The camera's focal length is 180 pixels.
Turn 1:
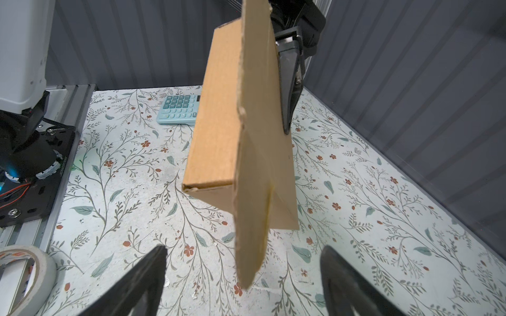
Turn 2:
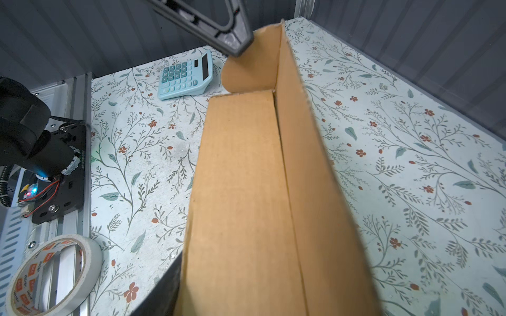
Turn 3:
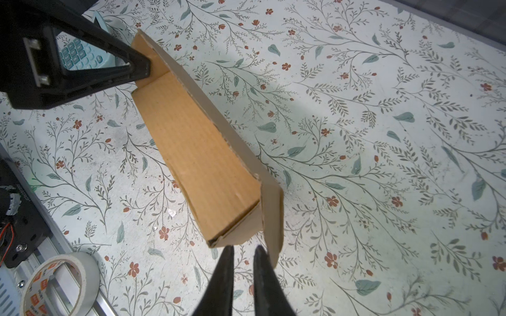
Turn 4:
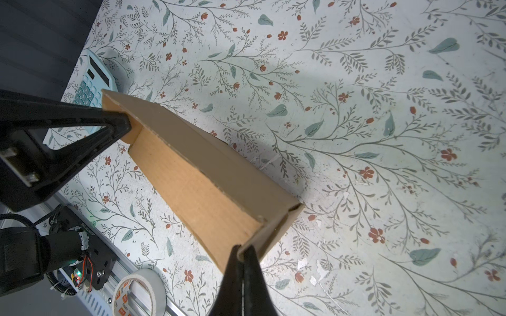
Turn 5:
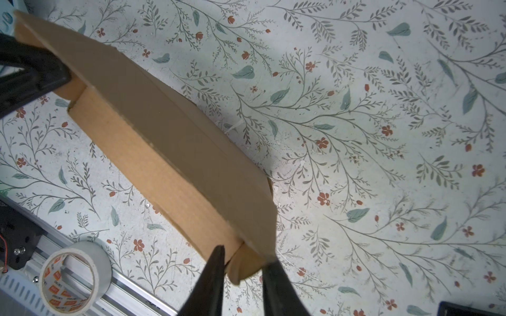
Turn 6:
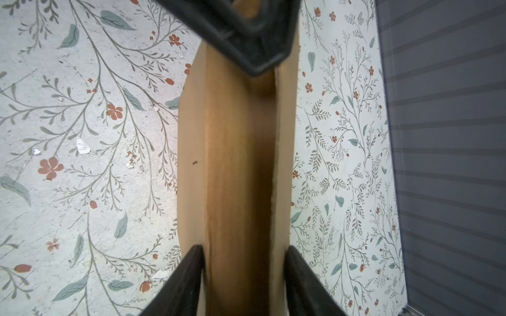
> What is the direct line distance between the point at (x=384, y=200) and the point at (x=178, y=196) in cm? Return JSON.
{"result_cm": 47.9}
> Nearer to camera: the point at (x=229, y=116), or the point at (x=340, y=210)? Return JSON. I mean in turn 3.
{"result": "point at (x=340, y=210)"}
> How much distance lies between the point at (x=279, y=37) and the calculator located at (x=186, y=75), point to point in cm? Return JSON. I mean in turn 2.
{"result_cm": 39.6}
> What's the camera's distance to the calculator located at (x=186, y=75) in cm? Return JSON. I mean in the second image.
{"result_cm": 44.5}
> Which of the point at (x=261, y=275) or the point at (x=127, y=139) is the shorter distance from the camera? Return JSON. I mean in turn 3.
{"result": "point at (x=261, y=275)"}
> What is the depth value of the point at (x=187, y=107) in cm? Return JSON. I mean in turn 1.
{"result_cm": 47.8}
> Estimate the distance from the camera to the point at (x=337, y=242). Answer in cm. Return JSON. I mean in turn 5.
{"result_cm": 25.7}
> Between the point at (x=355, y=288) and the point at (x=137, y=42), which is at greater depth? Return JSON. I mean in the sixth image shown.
{"result": "point at (x=355, y=288)"}
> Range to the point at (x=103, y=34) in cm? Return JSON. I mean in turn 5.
{"result_cm": 28.5}
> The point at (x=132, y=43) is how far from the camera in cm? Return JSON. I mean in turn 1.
{"result_cm": 50.9}
